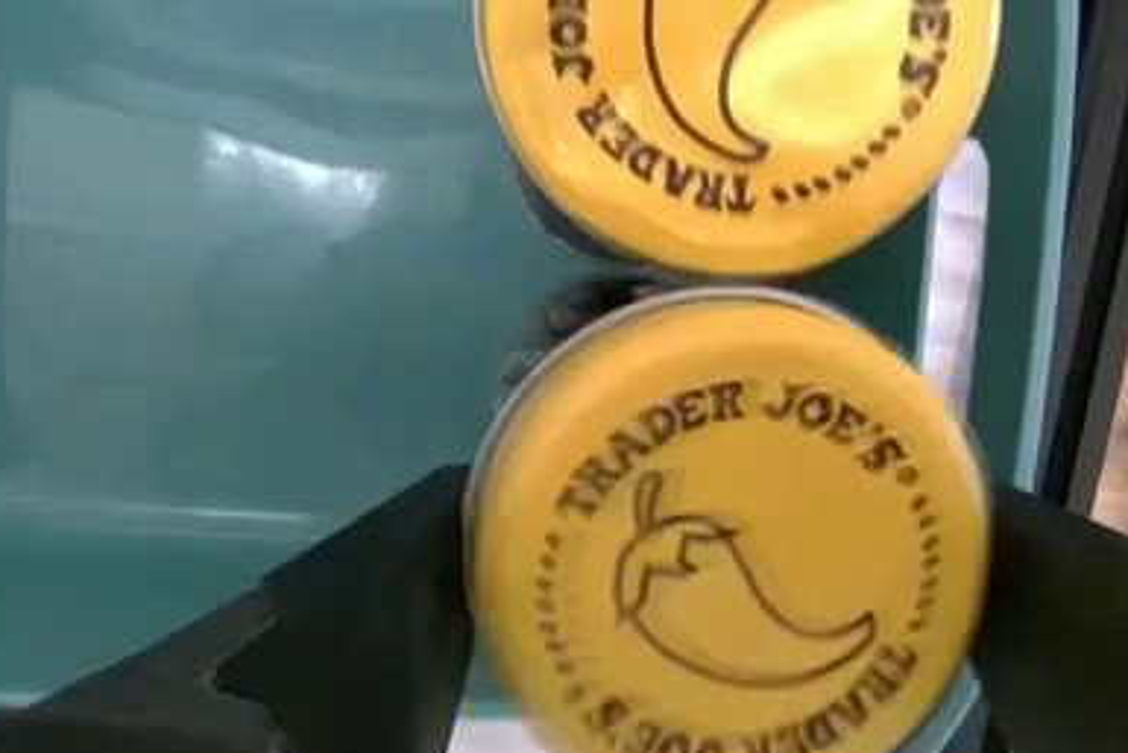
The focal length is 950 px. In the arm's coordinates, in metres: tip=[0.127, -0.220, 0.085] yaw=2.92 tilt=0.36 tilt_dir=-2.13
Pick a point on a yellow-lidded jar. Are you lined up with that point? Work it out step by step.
Yellow-lidded jar: pixel (728, 546)
Spot straight below the gripper: (721, 503)
Gap right in the image ≈ -0.004 m
Gap up in the image ≈ 0.001 m
Image right, in the arm's axes = (cos(yaw), sin(yaw)) = (cos(2.92), sin(2.92)) = (-0.976, 0.220)
Image up, in the arm's axes = (-sin(yaw), cos(yaw)) = (-0.220, -0.976)
Move = gap right × image right + gap up × image up = -0.004 × (-0.976, 0.220) + 0.001 × (-0.220, -0.976) = (0.004, -0.002) m
Target = tip + move = (0.127, -0.220) + (0.004, -0.002) = (0.131, -0.222) m
Distance to move = √(0.004² + (-0.002)²) = 0.004 m
Lined up (within 0.02 m)? 0.004 < 0.02, so yes
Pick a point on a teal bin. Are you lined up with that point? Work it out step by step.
Teal bin: pixel (60, 253)
Spot straight below the gripper: (721, 503)
Gap right in the image ≈ -0.109 m
Gap up in the image ≈ 0.033 m
Image right, in the arm's axes = (cos(yaw), sin(yaw)) = (cos(2.92), sin(2.92)) = (-0.976, 0.220)
Image up, in the arm's axes = (-sin(yaw), cos(yaw)) = (-0.220, -0.976)
Move = gap right × image right + gap up × image up = -0.109 × (-0.976, 0.220) + 0.033 × (-0.220, -0.976) = (0.099, -0.056) m
Target = tip + move = (0.127, -0.220) + (0.099, -0.056) = (0.226, -0.276) m
Distance to move = √(0.099² + (-0.056)²) = 0.114 m
Lined up (within 0.02 m)? 0.114 ≥ 0.02, so no
